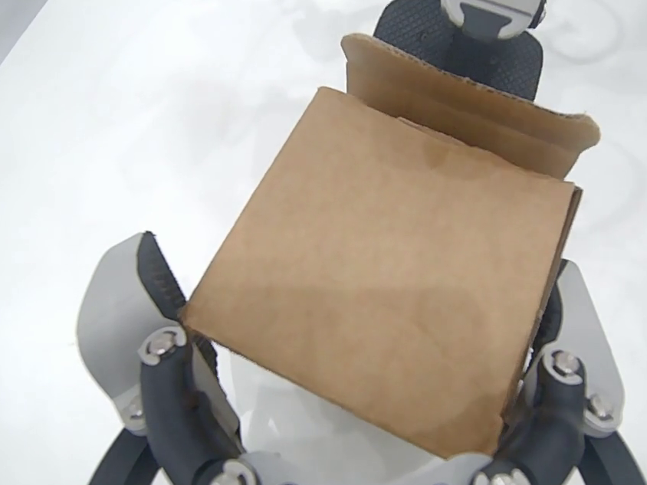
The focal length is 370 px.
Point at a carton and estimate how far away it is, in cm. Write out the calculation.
Location: (393, 285)
Edge pixels: (331, 401), (451, 75)
Apparent size = √((451 - 331)² + (401 - 75)²) = 347 px
Physical size ≈ 8.1 cm
Distance from the camera = focal length · physical size / apparent size = 370 · 8.1 / 347 = 8.6 cm
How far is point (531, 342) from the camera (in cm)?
8.9
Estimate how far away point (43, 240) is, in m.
0.18
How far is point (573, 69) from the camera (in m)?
0.22
